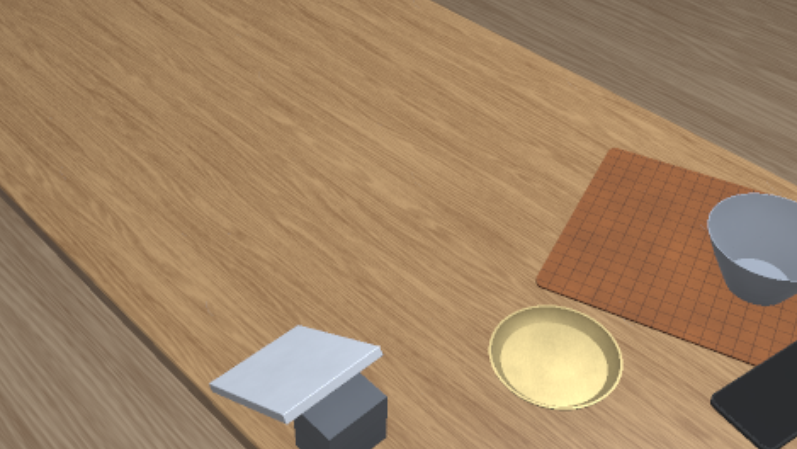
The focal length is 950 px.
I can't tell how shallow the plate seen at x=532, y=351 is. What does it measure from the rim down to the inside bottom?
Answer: 1.3 centimeters.
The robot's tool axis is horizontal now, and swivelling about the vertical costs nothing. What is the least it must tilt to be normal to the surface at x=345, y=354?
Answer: 59°.
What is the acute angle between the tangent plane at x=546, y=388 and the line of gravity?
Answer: 90°.
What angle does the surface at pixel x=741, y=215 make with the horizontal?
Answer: 66°.
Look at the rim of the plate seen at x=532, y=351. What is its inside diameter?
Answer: 12.9 centimeters.
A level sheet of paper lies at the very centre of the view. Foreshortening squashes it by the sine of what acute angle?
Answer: 42°.
